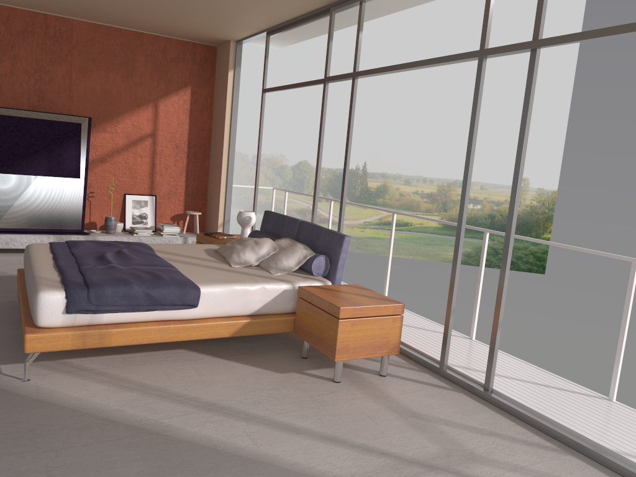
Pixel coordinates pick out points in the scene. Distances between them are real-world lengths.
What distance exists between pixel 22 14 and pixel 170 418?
6.33 metres

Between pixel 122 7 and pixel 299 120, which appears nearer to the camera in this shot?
pixel 122 7

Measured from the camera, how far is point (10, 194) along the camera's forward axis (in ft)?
23.0

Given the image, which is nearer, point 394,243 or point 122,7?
point 122,7

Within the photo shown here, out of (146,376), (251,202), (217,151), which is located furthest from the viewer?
(251,202)

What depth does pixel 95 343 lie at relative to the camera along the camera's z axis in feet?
11.9

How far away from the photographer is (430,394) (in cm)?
385

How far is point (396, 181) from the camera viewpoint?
24.4 m

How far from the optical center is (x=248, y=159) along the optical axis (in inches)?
1004

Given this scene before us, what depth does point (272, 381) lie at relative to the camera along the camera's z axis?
3819 mm

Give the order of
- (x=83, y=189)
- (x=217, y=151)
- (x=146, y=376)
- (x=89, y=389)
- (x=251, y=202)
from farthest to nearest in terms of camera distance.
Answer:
(x=251, y=202), (x=217, y=151), (x=83, y=189), (x=146, y=376), (x=89, y=389)

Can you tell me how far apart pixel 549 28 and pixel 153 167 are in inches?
795

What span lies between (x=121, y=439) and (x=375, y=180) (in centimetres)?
2231

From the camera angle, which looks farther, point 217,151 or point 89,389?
point 217,151

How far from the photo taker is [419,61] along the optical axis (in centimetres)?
447

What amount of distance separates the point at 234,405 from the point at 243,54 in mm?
23700

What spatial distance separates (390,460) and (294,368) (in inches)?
51.9

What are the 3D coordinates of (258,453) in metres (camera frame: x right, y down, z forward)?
(-0.31, 1.12, 2.88)

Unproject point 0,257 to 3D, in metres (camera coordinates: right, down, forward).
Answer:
(-3.96, 0.24, 6.88)

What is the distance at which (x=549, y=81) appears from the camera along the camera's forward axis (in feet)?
75.1

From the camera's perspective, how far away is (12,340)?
4146mm

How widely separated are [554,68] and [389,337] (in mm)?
22329

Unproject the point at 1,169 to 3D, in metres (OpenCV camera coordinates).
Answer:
(-3.98, -0.86, 6.92)
